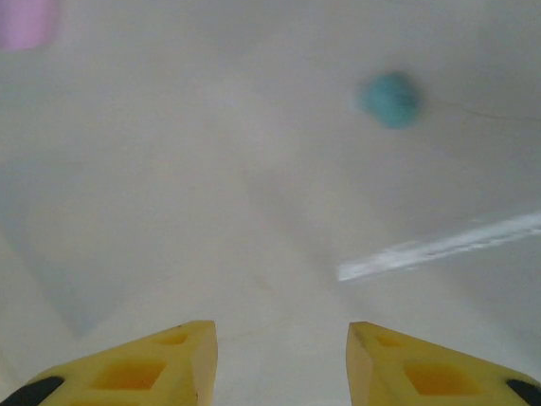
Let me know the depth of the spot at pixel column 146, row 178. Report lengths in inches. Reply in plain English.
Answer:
Along the camera's viewing axis, the spot at pixel column 146, row 178 is 9.8 in out.
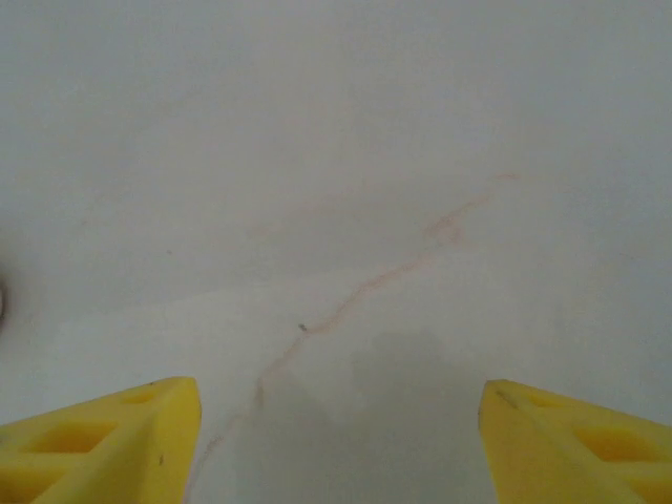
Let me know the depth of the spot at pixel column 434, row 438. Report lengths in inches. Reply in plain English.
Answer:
Along the camera's viewing axis, the spot at pixel column 434, row 438 is 4.7 in out.
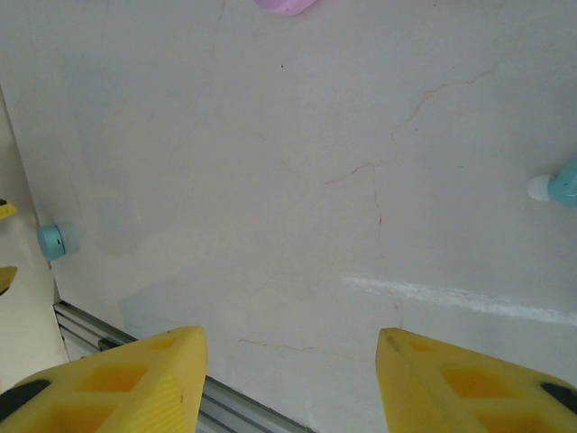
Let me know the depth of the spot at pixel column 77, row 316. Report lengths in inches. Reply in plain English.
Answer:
Along the camera's viewing axis, the spot at pixel column 77, row 316 is 24.7 in out.
